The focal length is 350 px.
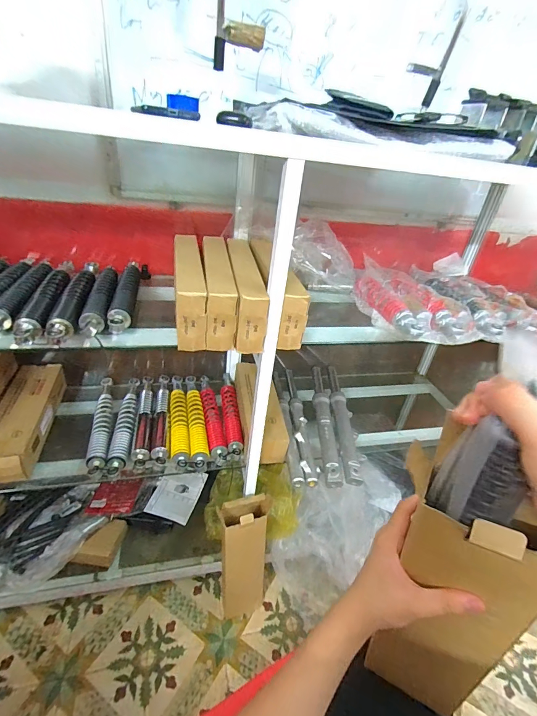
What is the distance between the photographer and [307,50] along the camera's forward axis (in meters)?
0.812

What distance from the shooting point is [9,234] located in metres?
0.849

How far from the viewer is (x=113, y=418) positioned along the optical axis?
0.929 metres

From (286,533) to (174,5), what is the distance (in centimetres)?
128.6

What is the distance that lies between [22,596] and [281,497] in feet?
2.422

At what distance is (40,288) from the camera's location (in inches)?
28.23

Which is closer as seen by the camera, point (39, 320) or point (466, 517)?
point (466, 517)

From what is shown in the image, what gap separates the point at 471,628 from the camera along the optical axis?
357 millimetres

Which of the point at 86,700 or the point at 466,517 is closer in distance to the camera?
the point at 466,517

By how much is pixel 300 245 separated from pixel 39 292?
605mm

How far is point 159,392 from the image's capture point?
1040 mm

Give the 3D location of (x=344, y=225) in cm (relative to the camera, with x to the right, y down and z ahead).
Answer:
(23.6, -41.0, 108.0)

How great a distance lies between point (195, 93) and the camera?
798 millimetres

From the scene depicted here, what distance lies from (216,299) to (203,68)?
59.0cm

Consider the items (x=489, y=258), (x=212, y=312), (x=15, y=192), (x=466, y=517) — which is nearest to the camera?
(x=466, y=517)

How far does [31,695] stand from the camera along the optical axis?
0.831m

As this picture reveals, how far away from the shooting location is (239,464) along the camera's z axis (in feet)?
2.921

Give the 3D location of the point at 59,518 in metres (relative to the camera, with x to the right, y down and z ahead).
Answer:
(-0.607, 0.467, 1.014)

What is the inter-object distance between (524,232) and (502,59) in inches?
21.94

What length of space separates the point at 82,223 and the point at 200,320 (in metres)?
0.526

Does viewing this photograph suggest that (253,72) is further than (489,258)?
No

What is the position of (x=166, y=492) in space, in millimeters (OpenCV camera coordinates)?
(-340, 452, 1170)

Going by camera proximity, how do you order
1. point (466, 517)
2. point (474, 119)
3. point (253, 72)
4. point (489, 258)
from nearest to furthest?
point (466, 517), point (474, 119), point (253, 72), point (489, 258)
